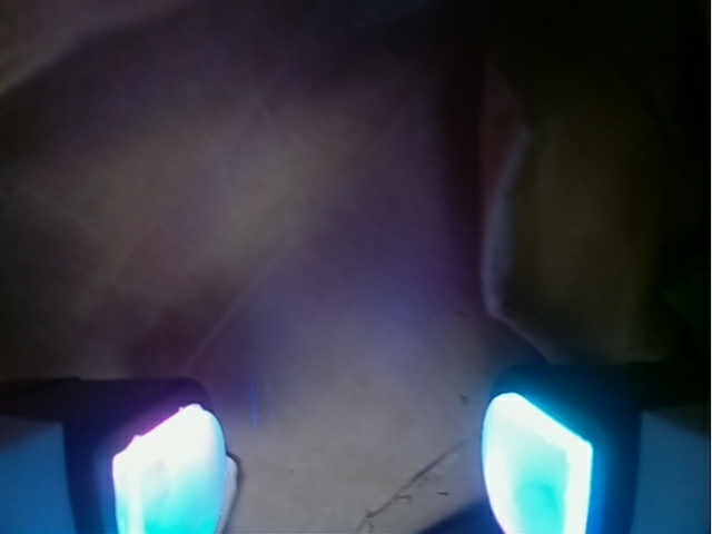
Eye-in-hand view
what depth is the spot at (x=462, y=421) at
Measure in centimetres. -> Roughly 8.4 centimetres.
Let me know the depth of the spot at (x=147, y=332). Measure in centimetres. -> The spot at (x=147, y=332) sits about 8.0 centimetres away.
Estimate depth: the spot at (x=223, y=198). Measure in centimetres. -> 7.5 centimetres or so.
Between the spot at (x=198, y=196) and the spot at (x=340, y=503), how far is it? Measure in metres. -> Around 0.079 metres, point to point.
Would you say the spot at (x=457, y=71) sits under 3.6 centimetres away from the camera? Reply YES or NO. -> NO
